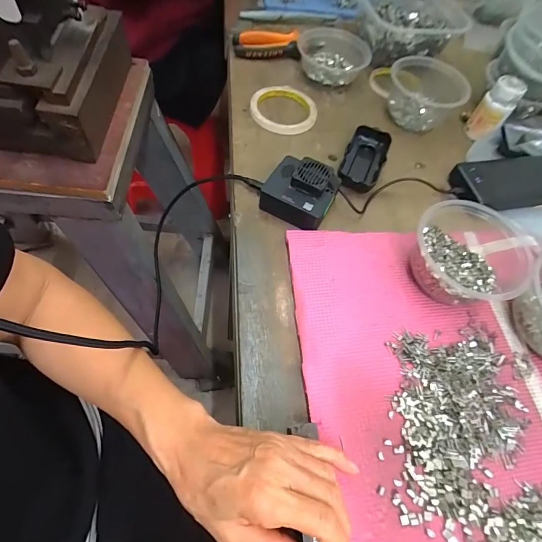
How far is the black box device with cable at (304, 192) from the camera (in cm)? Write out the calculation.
Edges: (270, 175), (330, 205)
Physical size ≈ 8.1 cm
Size in the image = √((330 - 270)² + (205 - 175)²) = 67 px
Focal length ≈ 360 px
Distance = focal length × physical size / size in the image = 360 × 8.1 / 67 = 43.5 cm
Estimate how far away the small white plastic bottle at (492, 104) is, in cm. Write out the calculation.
Edges: (517, 77), (471, 140)
Physical size ≈ 11.3 cm
Size in the image = √((517 - 471)² + (140 - 77)²) = 78 px
Distance = focal length × physical size / size in the image = 360 × 11.3 / 78 = 52.2 cm
